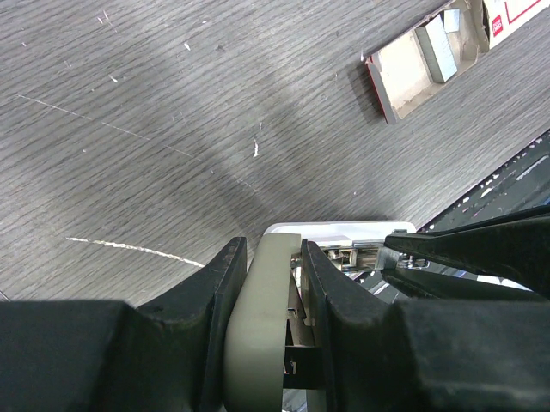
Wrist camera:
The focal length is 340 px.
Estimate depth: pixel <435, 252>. 6 inches or so.
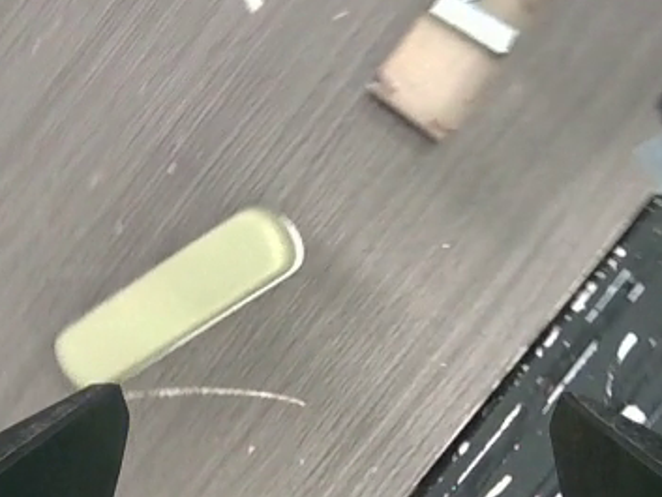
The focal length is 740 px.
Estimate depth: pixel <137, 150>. 13 inches or so.
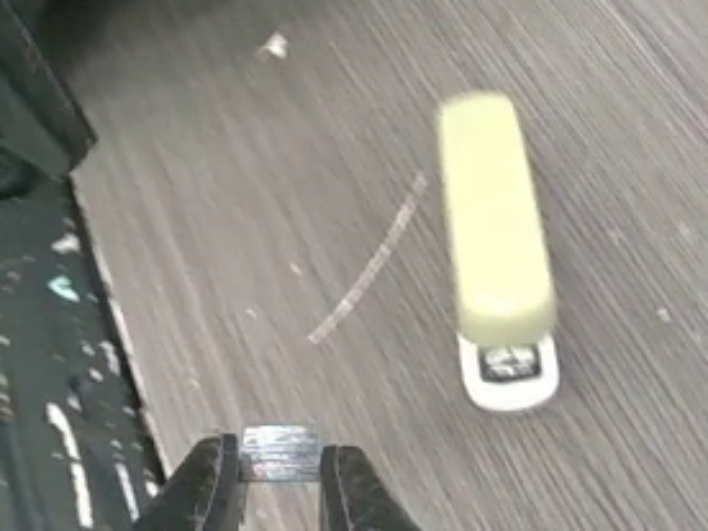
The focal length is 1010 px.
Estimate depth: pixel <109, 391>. 14 inches or so.
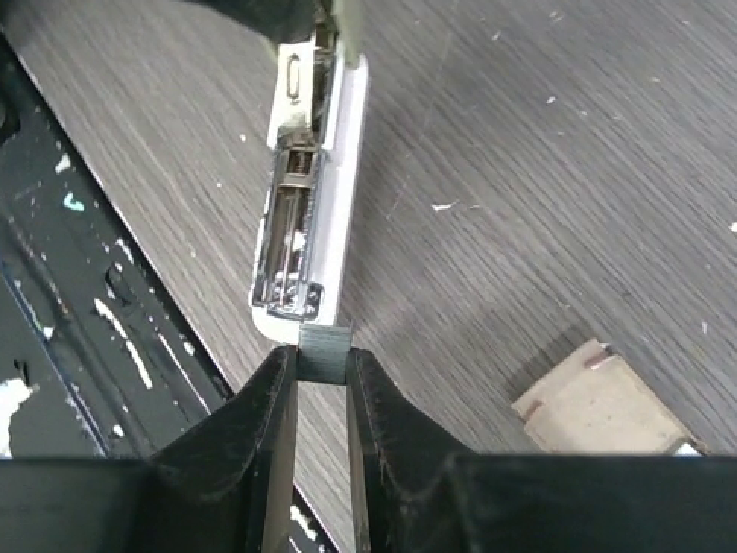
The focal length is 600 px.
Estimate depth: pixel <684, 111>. 9 inches or so.
